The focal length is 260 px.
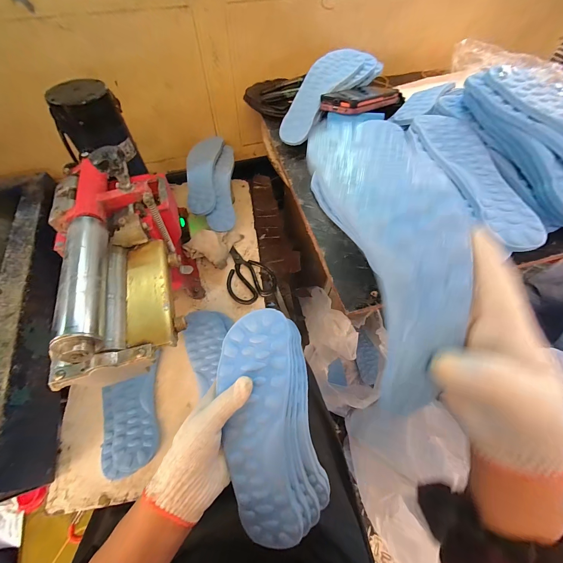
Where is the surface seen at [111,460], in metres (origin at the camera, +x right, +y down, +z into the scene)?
(-0.252, 0.266, 0.383)

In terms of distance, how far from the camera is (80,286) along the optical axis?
26.0 cm

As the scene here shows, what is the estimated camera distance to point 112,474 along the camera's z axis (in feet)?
1.238

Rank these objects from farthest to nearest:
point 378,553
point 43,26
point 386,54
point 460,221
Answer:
point 378,553, point 386,54, point 43,26, point 460,221

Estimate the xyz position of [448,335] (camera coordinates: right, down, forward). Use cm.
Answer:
(11.5, 3.8, 17.8)

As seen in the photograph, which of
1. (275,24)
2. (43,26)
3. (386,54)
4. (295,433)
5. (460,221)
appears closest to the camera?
(460,221)

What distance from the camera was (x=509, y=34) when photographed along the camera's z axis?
2.098ft

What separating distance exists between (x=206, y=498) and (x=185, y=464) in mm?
45

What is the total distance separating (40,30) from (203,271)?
488 mm

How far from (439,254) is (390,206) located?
4.5cm

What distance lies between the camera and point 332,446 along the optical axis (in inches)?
17.00

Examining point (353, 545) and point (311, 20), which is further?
point (311, 20)

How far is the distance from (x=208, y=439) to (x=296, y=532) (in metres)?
0.134

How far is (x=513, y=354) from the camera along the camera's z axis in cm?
16.5

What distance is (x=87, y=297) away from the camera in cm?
25.8

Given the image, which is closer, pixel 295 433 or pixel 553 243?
pixel 295 433

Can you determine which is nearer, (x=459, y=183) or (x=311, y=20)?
(x=459, y=183)

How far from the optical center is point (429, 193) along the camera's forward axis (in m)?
0.181

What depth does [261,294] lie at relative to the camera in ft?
1.791

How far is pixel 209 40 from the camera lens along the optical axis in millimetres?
505

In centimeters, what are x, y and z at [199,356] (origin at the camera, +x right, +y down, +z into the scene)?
(-14.8, 13.4, 46.3)

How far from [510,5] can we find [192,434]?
103.2cm

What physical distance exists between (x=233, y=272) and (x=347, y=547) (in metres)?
0.481
